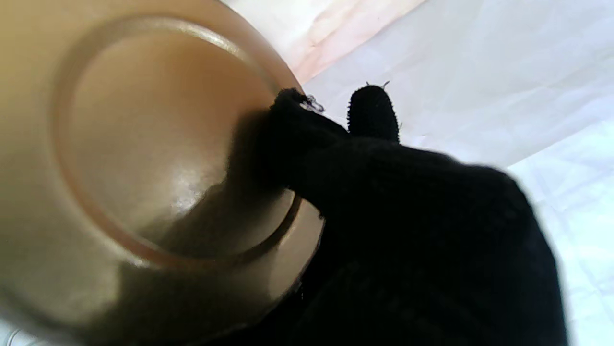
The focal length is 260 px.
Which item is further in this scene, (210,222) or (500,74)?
(500,74)

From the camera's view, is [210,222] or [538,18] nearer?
[210,222]

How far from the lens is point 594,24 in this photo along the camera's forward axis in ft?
1.01

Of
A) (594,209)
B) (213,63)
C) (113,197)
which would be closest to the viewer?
(113,197)

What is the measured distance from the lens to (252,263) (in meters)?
0.07

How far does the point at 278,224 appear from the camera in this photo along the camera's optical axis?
0.08 metres

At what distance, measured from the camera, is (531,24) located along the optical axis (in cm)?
31.9

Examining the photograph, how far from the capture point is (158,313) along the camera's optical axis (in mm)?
55

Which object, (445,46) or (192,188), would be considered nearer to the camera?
(192,188)

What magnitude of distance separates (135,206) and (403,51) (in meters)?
0.37

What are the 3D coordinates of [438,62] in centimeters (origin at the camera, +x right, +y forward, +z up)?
(16.2, 33.6, 13.8)

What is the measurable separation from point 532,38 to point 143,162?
43.4cm

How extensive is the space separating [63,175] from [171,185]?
19mm

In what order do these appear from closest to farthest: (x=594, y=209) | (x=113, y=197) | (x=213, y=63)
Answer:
(x=113, y=197) < (x=213, y=63) < (x=594, y=209)

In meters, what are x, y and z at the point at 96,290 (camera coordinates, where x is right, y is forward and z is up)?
(-0.041, 0.049, -0.023)

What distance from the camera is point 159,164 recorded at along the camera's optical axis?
6.2 centimetres

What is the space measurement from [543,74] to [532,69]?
14 millimetres

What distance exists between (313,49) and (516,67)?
0.837ft

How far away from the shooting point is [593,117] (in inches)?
11.87

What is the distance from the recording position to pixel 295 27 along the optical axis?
216mm

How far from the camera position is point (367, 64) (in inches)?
13.82

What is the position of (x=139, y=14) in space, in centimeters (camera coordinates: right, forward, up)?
(-4.2, 6.3, 3.8)

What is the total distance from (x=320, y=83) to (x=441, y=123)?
0.17m
